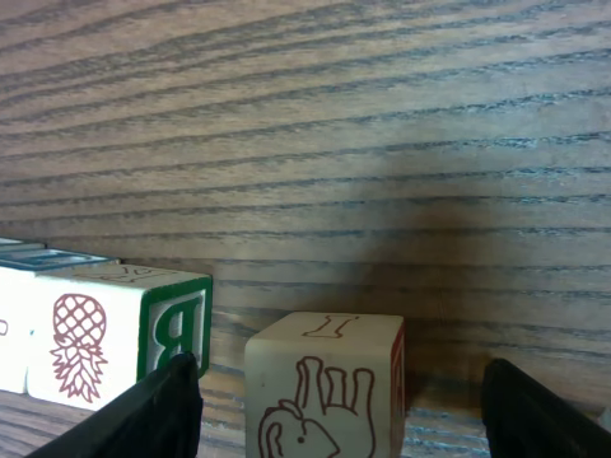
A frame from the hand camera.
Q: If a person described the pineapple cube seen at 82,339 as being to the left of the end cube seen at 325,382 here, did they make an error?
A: No.
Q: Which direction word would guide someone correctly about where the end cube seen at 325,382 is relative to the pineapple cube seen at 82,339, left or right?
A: Right.
